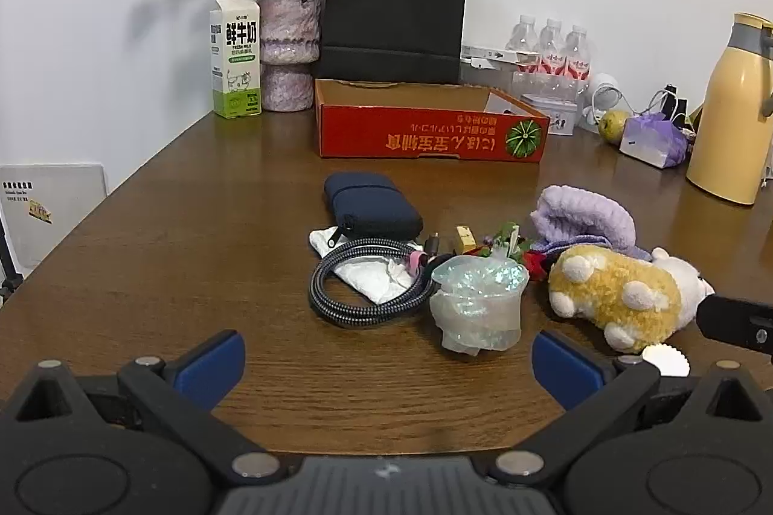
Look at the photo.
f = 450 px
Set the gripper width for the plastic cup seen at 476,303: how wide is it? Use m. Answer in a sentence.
Measured across, the plastic cup seen at 476,303 comes to 0.055 m.
